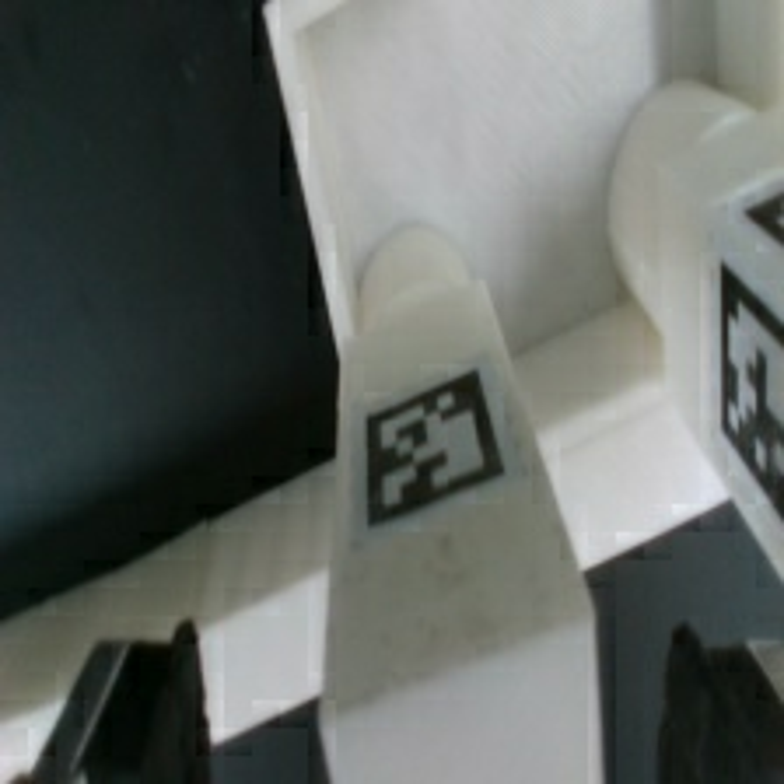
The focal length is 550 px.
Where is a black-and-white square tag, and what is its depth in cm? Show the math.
Location: (439, 442)
Endpoints: (370, 472), (492, 420)
Apparent span = sqrt((492 - 370)^2 + (472 - 420)^2) = 133 px
True span ≈ 2.0 cm
Depth = focal length * true span / apparent span = 550 * 2.0 / 133 = 8.3 cm
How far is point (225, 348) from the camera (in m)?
0.15
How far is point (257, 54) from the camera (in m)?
0.13
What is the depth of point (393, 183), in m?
0.14
